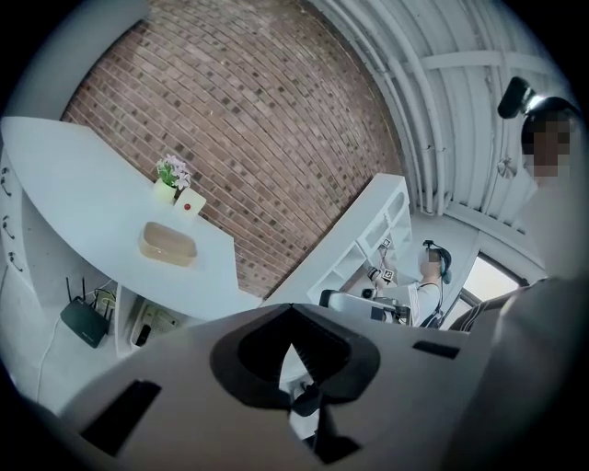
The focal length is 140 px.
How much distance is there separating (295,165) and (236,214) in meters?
0.48

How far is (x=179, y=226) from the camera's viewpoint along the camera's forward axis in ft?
1.52

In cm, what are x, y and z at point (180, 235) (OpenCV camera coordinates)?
(-36.4, 0.0, 37.5)

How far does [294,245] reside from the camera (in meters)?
1.07

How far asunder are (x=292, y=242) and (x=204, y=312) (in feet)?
2.63

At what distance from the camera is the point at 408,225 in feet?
3.97

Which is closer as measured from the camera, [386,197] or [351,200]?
[386,197]

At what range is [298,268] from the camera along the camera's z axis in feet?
3.52

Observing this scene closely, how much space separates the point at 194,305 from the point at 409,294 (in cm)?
43.6

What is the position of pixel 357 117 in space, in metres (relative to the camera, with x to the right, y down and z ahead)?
(0.497, -0.930, 0.830)

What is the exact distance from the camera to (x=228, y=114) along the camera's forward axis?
0.55 m

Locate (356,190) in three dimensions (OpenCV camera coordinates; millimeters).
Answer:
(543, -392, 1109)

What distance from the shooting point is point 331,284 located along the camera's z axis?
1035mm

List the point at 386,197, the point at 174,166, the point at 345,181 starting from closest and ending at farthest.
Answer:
the point at 174,166 → the point at 386,197 → the point at 345,181

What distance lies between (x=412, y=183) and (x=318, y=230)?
1611 mm

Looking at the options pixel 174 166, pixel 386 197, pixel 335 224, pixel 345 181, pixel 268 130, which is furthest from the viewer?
pixel 335 224

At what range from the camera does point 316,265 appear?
98.1 centimetres

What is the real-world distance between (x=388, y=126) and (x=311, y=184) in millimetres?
1073

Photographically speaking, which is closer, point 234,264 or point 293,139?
point 234,264

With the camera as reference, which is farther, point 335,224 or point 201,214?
point 335,224

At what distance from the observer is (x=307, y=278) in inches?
38.03

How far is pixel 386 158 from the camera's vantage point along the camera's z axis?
43.90 inches

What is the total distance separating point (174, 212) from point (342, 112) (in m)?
1.22
